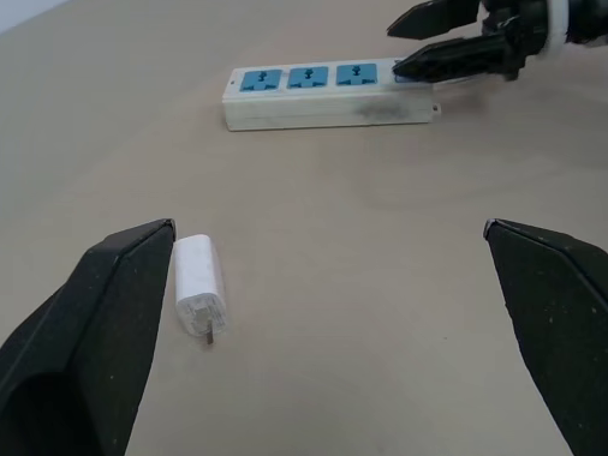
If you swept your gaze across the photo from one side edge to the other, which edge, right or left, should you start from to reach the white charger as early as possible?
Left
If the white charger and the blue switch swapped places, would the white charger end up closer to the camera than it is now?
No
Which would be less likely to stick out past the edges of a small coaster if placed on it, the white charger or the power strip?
The white charger
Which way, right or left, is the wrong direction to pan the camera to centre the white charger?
Right
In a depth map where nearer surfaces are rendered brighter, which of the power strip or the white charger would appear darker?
The power strip
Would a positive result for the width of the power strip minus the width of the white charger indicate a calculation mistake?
No
